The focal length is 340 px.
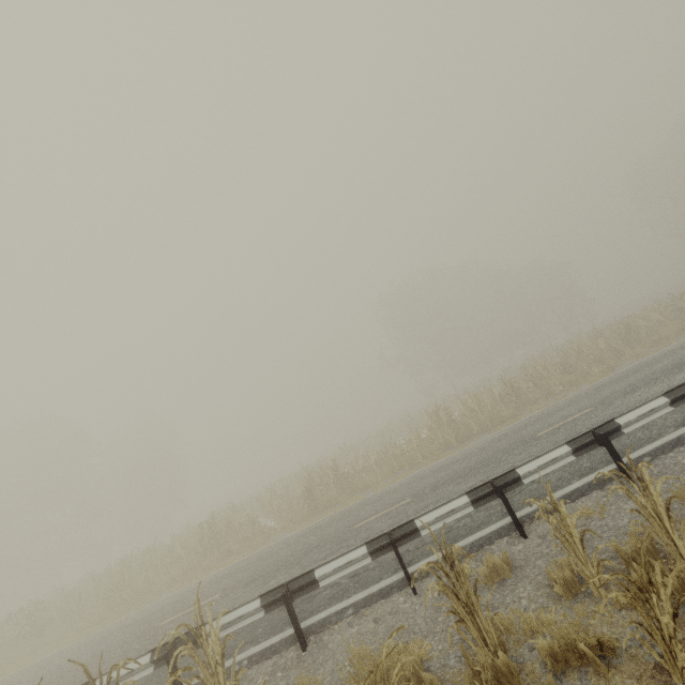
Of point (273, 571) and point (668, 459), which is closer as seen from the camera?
point (668, 459)

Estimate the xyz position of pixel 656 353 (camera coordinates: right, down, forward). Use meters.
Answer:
(12.32, 0.44, 13.44)

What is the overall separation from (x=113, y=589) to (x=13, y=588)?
26.1 metres

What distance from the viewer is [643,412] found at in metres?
6.13

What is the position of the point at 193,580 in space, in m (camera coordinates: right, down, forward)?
(-5.97, 9.53, 13.70)

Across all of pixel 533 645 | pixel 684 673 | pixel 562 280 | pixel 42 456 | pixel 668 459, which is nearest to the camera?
pixel 684 673

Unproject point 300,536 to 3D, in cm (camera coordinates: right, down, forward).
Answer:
(-143, 659, 1162)

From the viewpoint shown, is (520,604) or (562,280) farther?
(562,280)

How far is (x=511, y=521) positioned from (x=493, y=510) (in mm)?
658

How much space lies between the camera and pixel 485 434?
1486cm

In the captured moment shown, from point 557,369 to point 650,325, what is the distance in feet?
20.5

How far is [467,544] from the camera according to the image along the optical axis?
6.03 metres

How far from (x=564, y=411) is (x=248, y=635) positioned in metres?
10.6

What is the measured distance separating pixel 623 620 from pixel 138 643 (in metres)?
10.7

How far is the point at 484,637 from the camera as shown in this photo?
3.53 m

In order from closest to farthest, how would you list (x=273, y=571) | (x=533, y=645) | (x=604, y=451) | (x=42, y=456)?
(x=533, y=645) < (x=604, y=451) < (x=273, y=571) < (x=42, y=456)

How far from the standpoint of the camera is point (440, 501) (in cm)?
838

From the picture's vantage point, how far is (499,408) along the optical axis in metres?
16.4

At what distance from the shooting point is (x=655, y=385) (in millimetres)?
9211

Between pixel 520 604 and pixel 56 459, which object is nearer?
pixel 520 604
